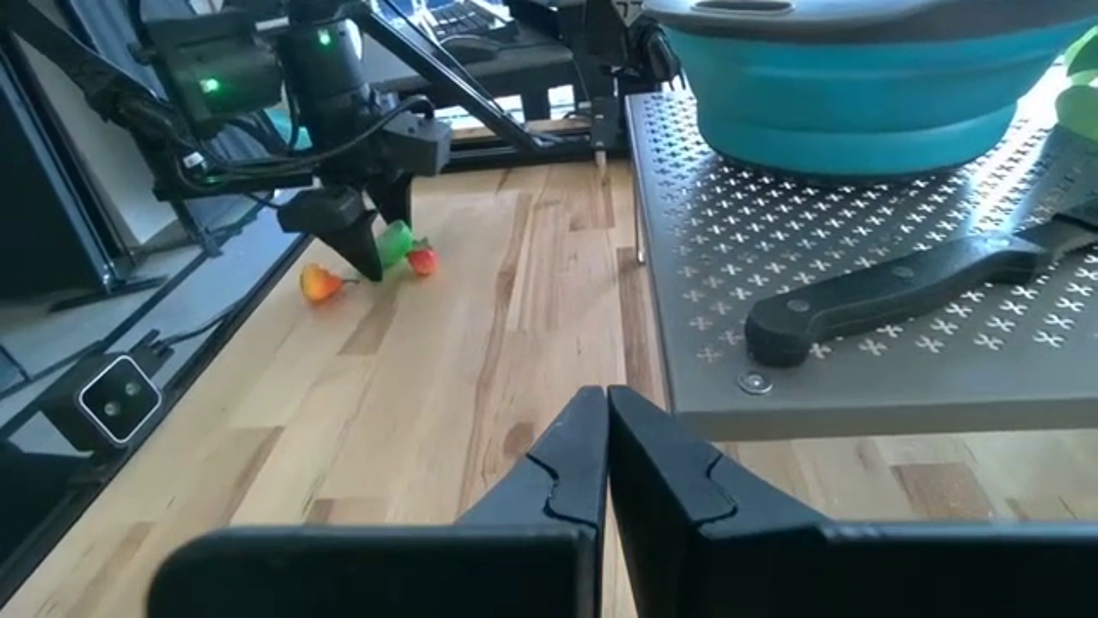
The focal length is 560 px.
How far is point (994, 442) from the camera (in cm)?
28.8
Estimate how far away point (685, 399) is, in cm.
15.1
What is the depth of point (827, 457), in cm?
29.2
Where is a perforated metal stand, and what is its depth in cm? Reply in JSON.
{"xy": [982, 368], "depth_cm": 14.9}
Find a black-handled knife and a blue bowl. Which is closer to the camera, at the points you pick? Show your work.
Black-handled knife: at (889, 292), depth ≈ 16.2 cm
Blue bowl: at (894, 109), depth ≈ 20.5 cm
Compare the depths: 16.2 < 20.5
Answer: black-handled knife
